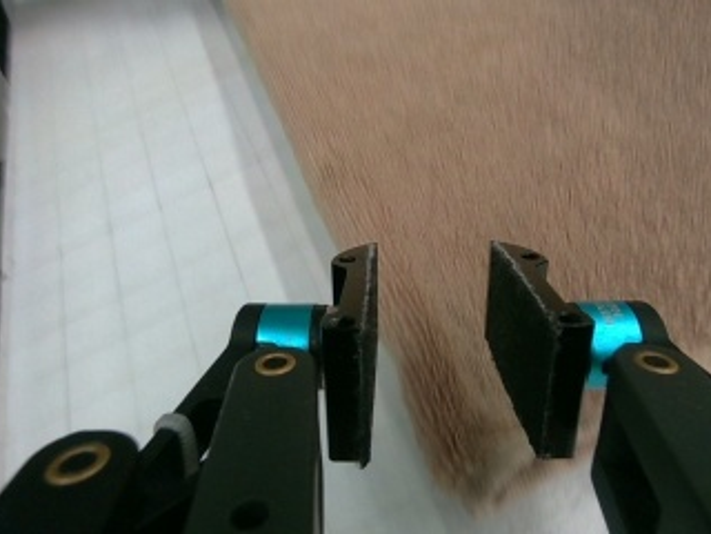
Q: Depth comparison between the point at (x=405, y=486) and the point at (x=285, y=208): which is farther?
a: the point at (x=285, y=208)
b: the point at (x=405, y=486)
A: a: the point at (x=285, y=208)
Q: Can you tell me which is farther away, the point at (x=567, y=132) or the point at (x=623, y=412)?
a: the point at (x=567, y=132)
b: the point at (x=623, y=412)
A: a: the point at (x=567, y=132)
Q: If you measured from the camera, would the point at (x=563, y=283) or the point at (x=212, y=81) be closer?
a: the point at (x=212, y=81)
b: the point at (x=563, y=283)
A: b: the point at (x=563, y=283)
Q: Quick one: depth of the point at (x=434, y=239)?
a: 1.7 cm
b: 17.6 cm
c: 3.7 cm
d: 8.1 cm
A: b: 17.6 cm
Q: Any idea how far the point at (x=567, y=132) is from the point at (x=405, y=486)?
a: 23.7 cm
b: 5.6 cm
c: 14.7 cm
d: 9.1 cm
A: c: 14.7 cm
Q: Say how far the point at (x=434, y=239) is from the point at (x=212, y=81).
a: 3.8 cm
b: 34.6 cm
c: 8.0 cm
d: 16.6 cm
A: d: 16.6 cm
